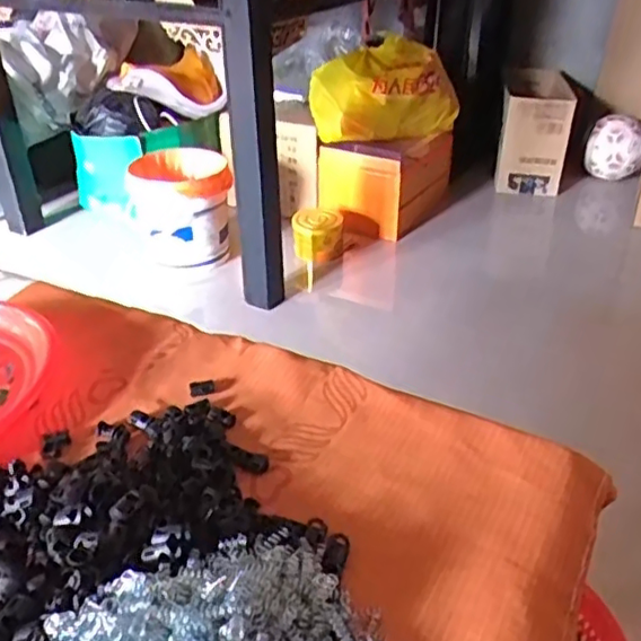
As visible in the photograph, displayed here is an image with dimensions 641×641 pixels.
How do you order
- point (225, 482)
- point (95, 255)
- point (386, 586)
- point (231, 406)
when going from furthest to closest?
point (95, 255) > point (231, 406) > point (225, 482) > point (386, 586)

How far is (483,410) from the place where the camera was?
2221 mm

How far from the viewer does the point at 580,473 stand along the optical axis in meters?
0.48

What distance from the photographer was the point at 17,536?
39.2 cm

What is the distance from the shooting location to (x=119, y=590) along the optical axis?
0.33m

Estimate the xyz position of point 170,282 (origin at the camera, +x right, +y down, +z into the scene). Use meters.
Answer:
(-0.449, -0.113, 2.016)

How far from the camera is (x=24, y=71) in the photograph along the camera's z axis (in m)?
1.90

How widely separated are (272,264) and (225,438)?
3.506 ft

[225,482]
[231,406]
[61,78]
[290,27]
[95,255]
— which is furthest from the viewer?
[95,255]

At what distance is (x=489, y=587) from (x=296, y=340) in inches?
67.63

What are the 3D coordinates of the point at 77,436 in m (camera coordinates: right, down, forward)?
(-0.187, 0.089, 0.516)

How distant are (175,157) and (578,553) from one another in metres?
1.54

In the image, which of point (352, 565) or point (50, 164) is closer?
point (352, 565)

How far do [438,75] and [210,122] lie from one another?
25.63 inches

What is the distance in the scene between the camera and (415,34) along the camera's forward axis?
1788 mm

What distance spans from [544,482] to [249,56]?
1054mm

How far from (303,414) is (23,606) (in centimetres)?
24.4

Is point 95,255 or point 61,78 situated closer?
point 61,78

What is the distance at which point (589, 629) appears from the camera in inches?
25.01

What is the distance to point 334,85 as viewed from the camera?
5.730 feet

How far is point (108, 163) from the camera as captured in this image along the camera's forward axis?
6.190 feet

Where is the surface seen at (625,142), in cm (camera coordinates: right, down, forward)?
(110.1, -64.1, 242.1)

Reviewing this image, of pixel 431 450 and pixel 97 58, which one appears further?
pixel 97 58
